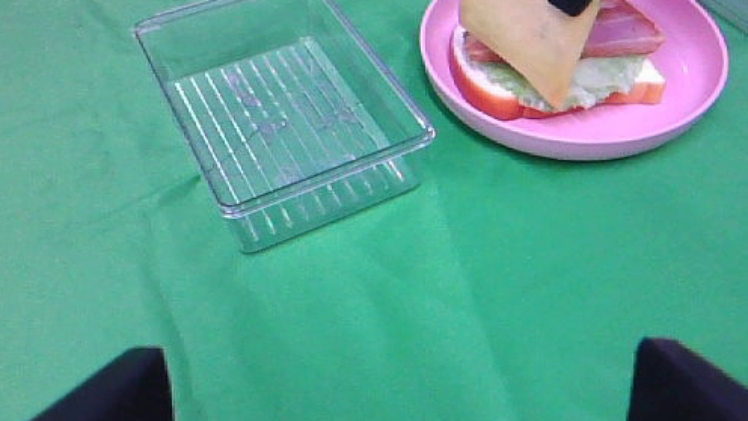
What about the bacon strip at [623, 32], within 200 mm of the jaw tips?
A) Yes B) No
B) No
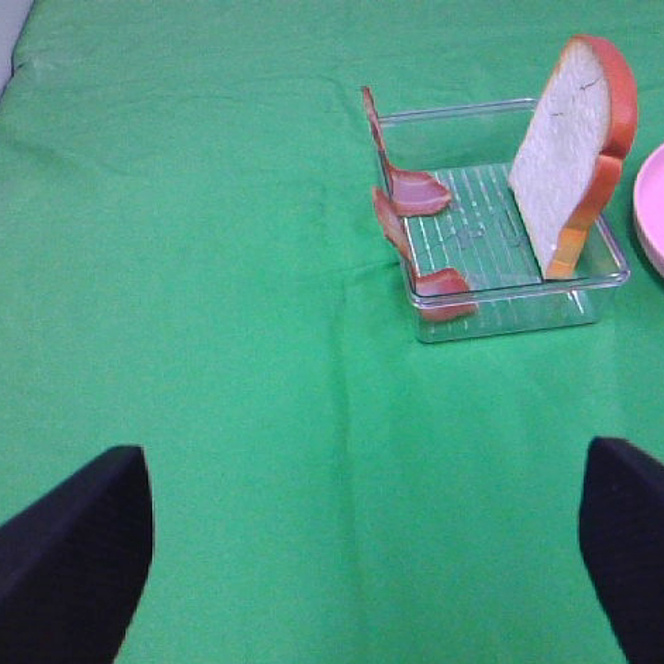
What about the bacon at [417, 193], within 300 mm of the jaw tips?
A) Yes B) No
B) No
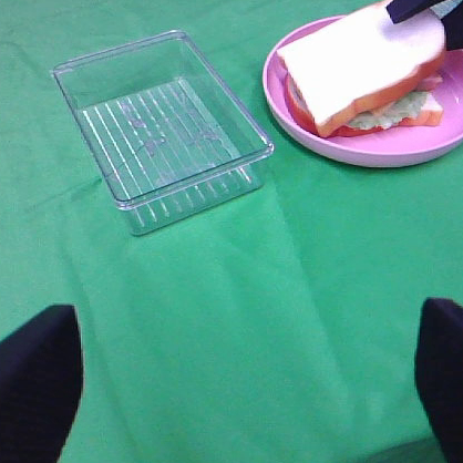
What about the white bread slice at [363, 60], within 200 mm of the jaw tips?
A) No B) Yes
A) No
